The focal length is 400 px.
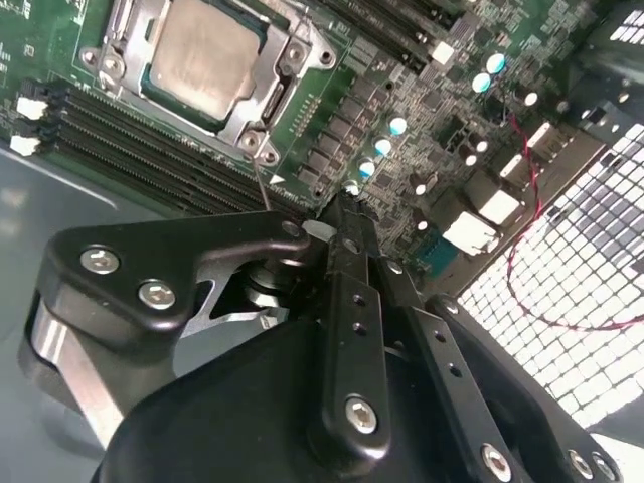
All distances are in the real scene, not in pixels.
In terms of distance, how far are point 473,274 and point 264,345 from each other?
0.511 feet

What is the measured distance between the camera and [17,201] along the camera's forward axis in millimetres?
186

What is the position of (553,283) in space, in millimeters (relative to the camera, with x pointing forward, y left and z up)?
(161, -95, -18)

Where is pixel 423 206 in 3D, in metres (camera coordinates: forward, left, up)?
(0.221, -0.057, 0.018)

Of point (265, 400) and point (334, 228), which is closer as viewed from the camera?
point (265, 400)

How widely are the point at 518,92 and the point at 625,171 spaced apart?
0.193ft

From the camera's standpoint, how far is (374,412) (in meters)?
0.06

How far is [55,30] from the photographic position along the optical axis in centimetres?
17.7

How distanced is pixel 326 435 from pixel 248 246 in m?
0.05

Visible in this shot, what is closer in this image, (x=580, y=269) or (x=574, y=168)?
(x=580, y=269)

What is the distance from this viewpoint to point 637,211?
144 millimetres

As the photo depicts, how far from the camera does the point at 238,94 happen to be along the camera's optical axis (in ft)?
0.60

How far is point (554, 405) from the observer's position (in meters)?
0.09

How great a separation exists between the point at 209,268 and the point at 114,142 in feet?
0.50

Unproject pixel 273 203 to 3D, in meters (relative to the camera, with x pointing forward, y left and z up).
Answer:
(0.222, 0.026, 0.020)

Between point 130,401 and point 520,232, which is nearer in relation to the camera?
point 130,401

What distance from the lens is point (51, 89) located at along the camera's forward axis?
180mm

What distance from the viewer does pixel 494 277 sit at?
0.628 feet

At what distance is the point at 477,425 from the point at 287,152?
6.44 inches

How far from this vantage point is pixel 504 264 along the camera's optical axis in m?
0.19

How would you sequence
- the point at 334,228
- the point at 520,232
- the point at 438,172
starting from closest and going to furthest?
the point at 334,228 < the point at 520,232 < the point at 438,172

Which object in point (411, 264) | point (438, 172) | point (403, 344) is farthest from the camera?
point (411, 264)
